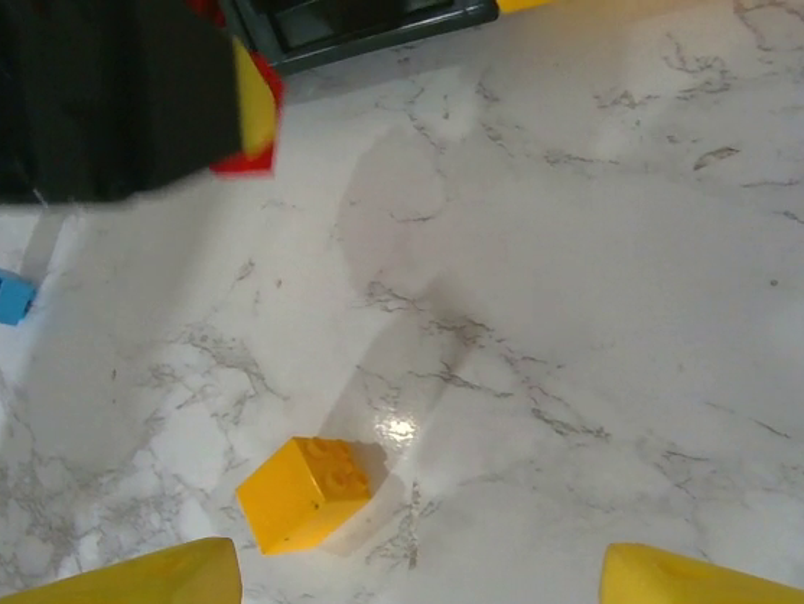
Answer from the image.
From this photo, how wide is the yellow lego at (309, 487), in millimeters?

Around 52mm

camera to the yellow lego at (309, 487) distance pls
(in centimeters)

Around 22.0cm

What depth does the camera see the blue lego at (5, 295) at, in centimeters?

Around 38.7cm

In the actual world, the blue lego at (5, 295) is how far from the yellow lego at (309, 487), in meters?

Around 0.308m

